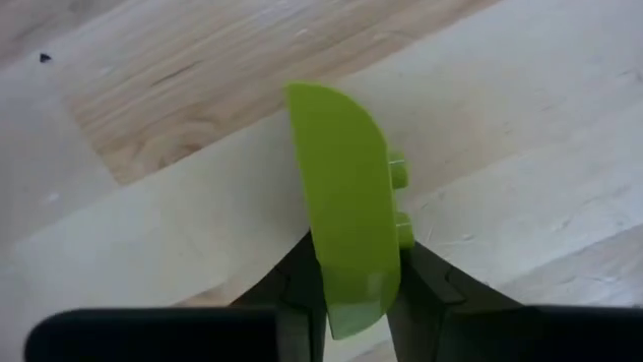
So which is further, point (x=629, y=169) or the lime-green brick at (x=349, y=201)? Reply in plain English.
Of the pair point (x=629, y=169) and the lime-green brick at (x=349, y=201), the one farther out is point (x=629, y=169).
How far apart, point to point, are point (x=626, y=305) and the lime-green brick at (x=349, y=201) (centimeters)? Reply in plain English.
distance from point (x=626, y=305) to the lime-green brick at (x=349, y=201) is roughly 11.9 centimeters
farther from camera: point (x=408, y=316) or point (x=626, y=305)? Reply in plain English.
Out of point (x=408, y=316) and point (x=626, y=305), the one further from the camera is point (x=626, y=305).
Tell me the distance from the viewpoint to point (x=499, y=304). (Unit: centimeters) Reply in plain English.
Along the camera's viewing axis, point (x=499, y=304) is 5.7 centimeters out.
Less than 20 centimeters between the lens and point (x=448, y=250)? (Y/N)
Y
Work out how far point (x=242, y=14) is from the camera's viewpoint. (Unit: centimeters) Reply in plain English.
The camera is separated from point (x=242, y=14) by 8.7 centimeters.
Straight-line distance, point (x=242, y=14) to point (x=499, y=304) (centimeters)? Reply in plain English.
A straight line from point (x=242, y=14) to point (x=499, y=304) would be 8.9 centimeters long.
I'd like the distance from the camera to point (x=384, y=183). (Unit: centimeters) Reply in plain English.
The camera sees point (x=384, y=183) at a depth of 6.9 centimeters.
